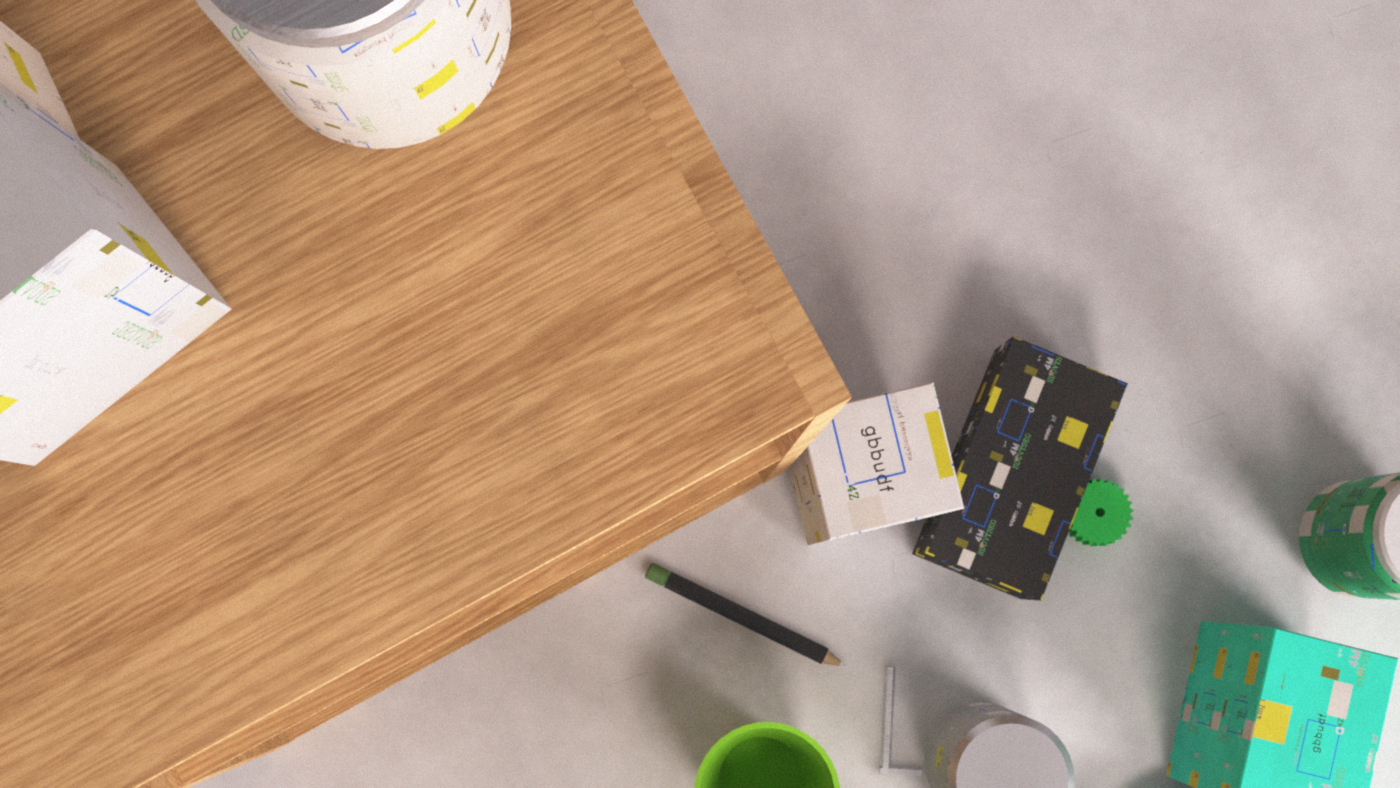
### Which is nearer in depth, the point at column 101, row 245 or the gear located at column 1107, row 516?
The point at column 101, row 245.

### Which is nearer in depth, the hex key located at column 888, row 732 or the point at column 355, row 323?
The point at column 355, row 323.

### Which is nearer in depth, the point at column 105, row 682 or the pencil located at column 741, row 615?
The point at column 105, row 682.

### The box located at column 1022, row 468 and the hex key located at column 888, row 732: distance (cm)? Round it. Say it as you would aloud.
Eighteen centimetres.

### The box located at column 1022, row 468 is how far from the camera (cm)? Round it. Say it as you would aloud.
One hundred twenty centimetres.

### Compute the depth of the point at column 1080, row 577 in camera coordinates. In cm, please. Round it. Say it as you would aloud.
One hundred twenty-seven centimetres.

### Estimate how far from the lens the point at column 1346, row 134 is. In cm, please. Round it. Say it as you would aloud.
One hundred twenty-nine centimetres.

